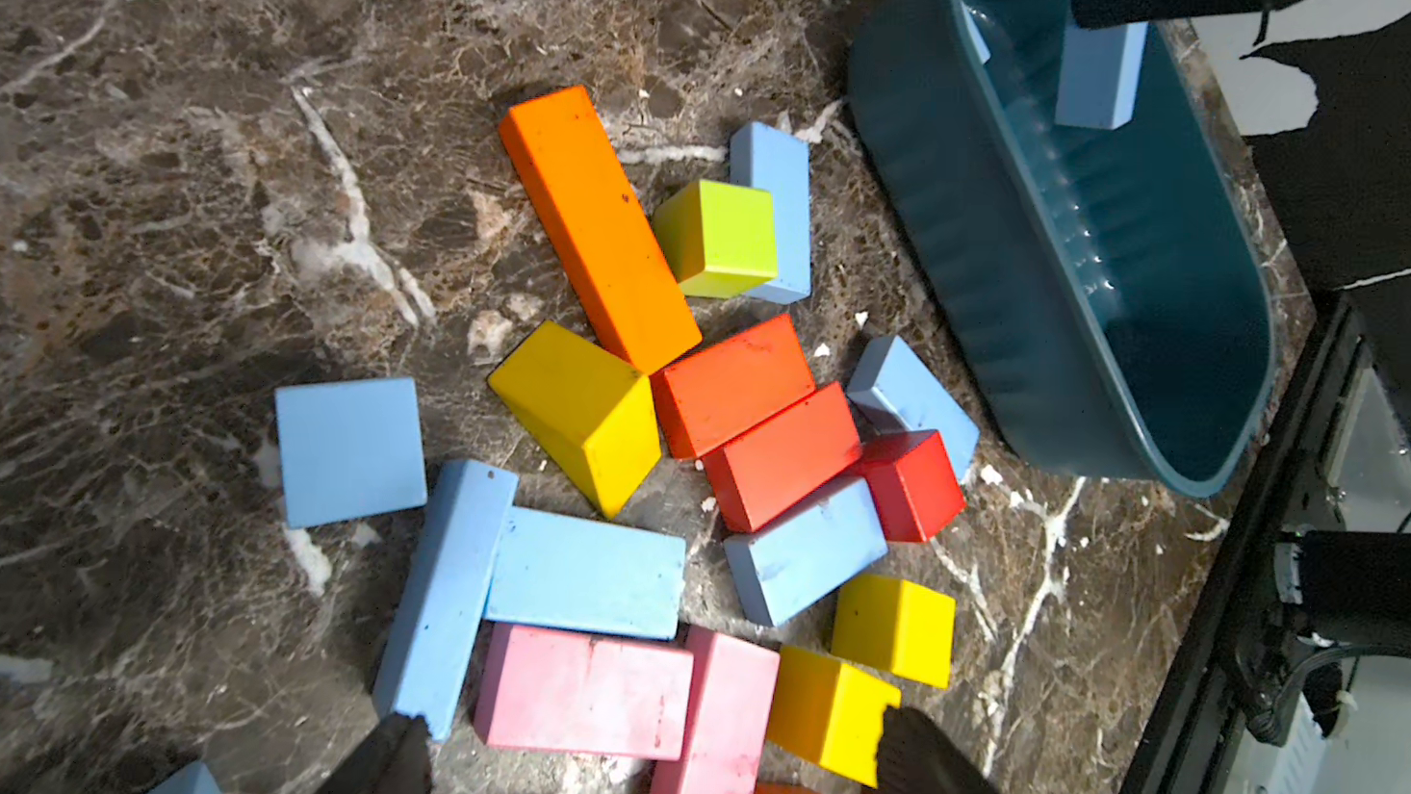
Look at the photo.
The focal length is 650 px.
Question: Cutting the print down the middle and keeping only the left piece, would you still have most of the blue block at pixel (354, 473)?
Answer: yes

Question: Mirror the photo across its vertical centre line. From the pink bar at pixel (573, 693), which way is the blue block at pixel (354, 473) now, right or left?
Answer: right

